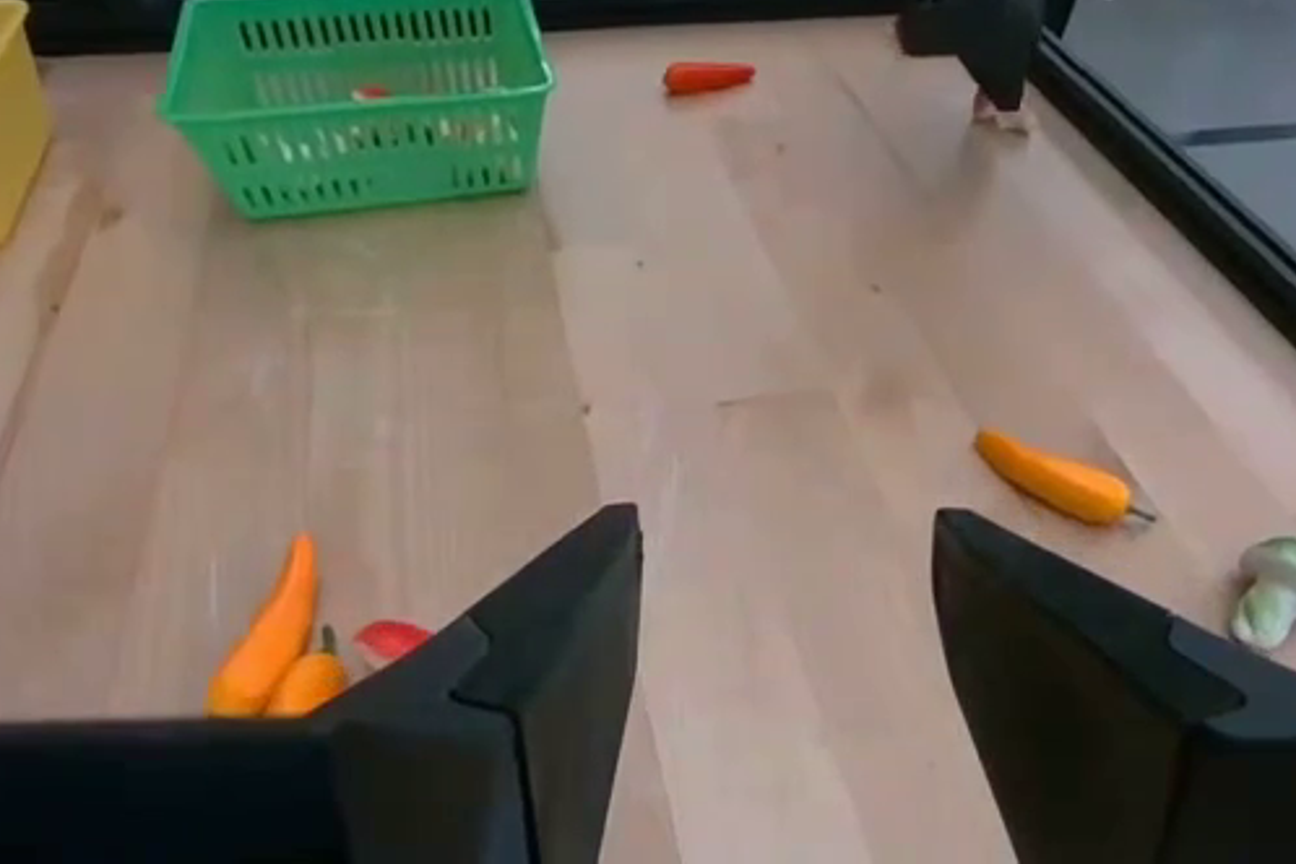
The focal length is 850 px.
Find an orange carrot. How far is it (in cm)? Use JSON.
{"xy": [271, 646], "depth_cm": 22.8}
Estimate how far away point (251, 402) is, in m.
0.297
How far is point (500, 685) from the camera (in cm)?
6.2
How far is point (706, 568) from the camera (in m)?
0.266
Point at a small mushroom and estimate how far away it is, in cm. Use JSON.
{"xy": [1289, 573], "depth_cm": 25.2}
